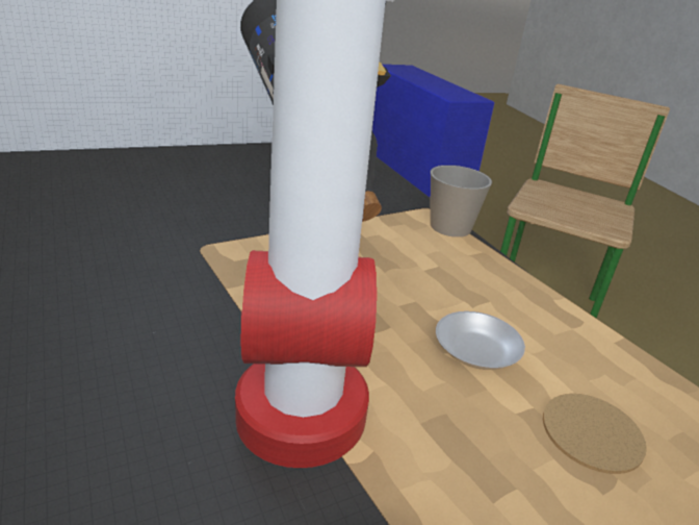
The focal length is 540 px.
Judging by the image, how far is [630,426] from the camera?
49.2 centimetres

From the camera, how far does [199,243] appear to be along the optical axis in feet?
2.372

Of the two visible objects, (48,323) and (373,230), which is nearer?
(48,323)

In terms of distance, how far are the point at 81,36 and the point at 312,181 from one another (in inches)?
28.84

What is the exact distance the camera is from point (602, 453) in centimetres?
46.1

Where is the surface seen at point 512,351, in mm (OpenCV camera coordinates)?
(172, 94, 565)

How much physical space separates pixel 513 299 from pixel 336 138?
419 mm

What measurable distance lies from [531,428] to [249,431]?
0.250 metres

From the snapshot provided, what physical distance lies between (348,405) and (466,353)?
0.569 feet

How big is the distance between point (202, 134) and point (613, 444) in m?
0.858

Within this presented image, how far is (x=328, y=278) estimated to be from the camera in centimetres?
37.4

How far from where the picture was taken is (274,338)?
37.9cm

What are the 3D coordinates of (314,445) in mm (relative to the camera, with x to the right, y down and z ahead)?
(-26, 138, 415)

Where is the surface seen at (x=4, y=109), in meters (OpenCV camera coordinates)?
(-0.536, -0.238, 0.891)

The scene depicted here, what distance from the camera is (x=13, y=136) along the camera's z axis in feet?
2.998

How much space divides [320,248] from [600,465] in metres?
0.307

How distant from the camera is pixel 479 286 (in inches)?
27.21

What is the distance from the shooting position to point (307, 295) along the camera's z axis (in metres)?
0.377

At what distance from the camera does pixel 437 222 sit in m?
0.808
